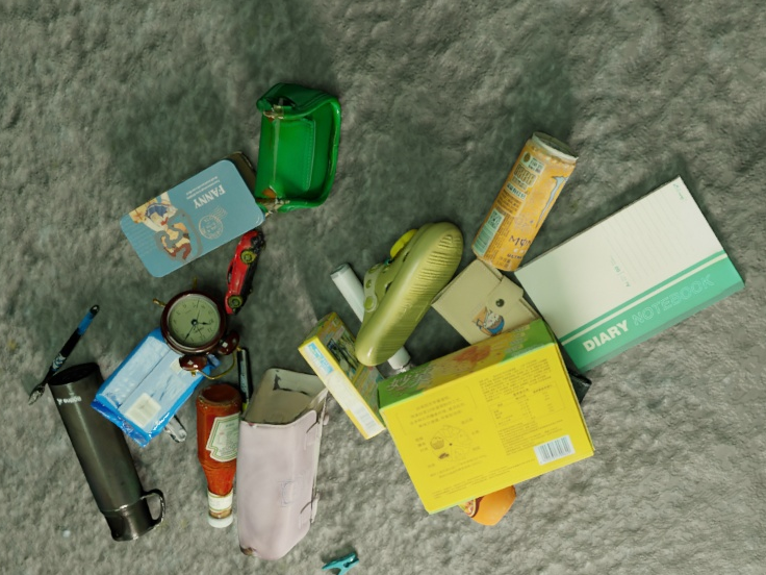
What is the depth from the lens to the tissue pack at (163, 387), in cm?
121.1
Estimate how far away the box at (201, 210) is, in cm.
111.9
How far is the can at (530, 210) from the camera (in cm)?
103.9
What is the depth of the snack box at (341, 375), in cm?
114.6
